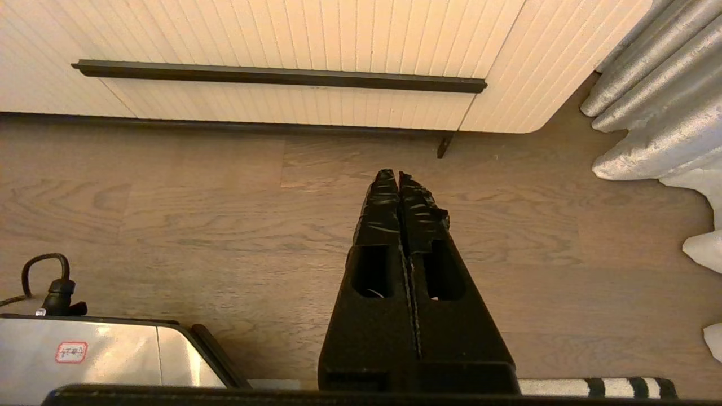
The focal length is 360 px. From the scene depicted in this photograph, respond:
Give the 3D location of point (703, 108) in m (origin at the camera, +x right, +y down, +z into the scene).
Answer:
(0.537, -0.154, 0.565)

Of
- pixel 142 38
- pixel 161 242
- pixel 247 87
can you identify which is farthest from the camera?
pixel 161 242

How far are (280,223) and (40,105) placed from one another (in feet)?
1.55

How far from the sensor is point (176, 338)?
0.43 meters

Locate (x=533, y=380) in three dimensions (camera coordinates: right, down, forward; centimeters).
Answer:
(30.2, 31.2, 63.8)

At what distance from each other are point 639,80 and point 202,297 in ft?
3.13

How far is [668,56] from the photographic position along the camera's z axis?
0.64 m

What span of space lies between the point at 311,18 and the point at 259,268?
18.19 inches

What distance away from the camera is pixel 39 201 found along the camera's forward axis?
0.74 m

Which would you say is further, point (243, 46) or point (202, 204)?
point (202, 204)

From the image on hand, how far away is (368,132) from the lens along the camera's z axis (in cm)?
81.5

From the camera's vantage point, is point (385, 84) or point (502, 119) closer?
point (385, 84)

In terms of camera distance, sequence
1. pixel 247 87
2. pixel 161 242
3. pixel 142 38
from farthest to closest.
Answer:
pixel 161 242
pixel 247 87
pixel 142 38

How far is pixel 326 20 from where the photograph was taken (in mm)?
440

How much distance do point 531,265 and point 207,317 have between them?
24.89 inches

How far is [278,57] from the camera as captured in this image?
0.51 m

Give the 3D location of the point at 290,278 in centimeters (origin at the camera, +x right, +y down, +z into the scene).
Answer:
(-14.1, 14.2, 70.0)

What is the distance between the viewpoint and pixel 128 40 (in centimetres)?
48.3

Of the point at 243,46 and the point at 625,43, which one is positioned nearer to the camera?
the point at 243,46

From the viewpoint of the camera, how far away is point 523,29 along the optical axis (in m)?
0.44

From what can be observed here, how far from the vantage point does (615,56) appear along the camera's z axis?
2.502ft

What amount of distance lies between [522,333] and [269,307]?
47.4cm

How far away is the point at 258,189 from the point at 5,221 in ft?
1.69
